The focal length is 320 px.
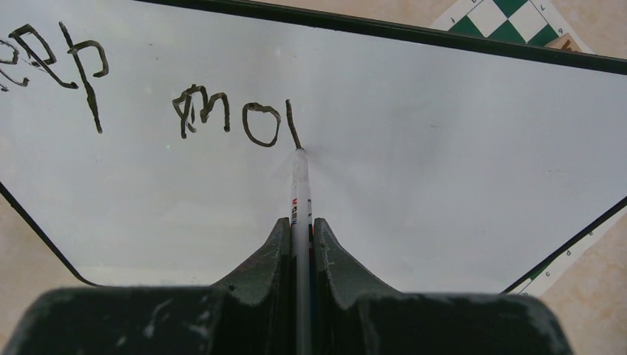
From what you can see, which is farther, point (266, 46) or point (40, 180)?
point (40, 180)

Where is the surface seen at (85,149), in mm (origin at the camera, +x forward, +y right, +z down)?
(188, -136, -18)

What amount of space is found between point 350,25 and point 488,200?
14.7 cm

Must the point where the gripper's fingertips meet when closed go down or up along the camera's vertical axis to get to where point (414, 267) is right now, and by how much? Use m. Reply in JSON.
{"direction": "down", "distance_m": 0.055}

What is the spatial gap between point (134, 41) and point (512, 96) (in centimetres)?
17.7

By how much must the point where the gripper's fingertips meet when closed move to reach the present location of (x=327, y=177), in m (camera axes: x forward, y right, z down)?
(0.048, 0.012, -0.022)

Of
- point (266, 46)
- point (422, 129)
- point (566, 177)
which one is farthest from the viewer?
point (566, 177)

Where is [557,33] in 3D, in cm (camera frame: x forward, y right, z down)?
(39.0, 30.0, -18.0)

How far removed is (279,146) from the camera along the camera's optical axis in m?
0.181

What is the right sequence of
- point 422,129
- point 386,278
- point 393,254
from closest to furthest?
point 422,129 → point 393,254 → point 386,278

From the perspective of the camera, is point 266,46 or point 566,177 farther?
point 566,177

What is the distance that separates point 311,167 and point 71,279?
0.333 meters

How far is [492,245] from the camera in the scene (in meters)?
0.247

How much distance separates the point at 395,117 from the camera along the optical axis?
0.164 m

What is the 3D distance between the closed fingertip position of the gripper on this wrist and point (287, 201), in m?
0.069

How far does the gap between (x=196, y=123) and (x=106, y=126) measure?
2.03 inches

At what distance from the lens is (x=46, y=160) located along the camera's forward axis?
0.643ft

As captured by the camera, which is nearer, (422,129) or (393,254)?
(422,129)

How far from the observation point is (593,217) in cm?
21.7

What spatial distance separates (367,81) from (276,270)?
0.104 meters

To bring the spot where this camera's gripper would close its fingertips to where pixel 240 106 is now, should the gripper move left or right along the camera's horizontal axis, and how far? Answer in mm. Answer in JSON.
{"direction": "left", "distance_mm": 33}

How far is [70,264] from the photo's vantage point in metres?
0.287

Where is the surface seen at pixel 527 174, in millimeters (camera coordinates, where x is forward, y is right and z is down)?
(189, 128, -3)

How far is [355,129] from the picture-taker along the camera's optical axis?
0.559ft

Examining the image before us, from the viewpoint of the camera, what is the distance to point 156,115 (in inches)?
6.67

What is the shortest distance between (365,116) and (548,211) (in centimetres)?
15.1

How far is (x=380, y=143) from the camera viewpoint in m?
0.176
